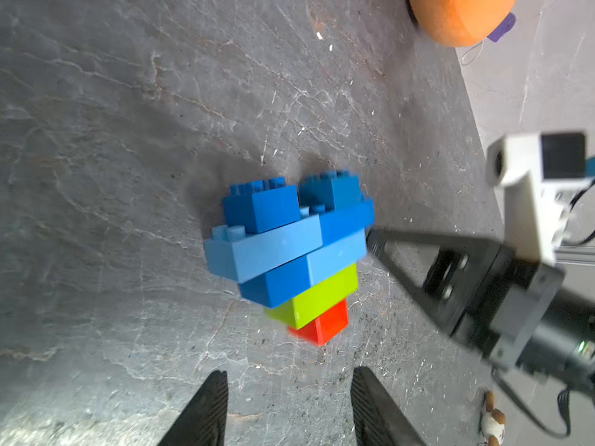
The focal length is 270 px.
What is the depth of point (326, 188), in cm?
18.1
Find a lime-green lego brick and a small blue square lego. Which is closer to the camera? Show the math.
Lime-green lego brick: pixel (303, 309), depth ≈ 16.7 cm
Small blue square lego: pixel (262, 204), depth ≈ 14.1 cm
Depths: 14.1 < 16.7
Closer to the camera: small blue square lego
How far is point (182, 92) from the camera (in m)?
0.143
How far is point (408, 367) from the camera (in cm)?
33.3
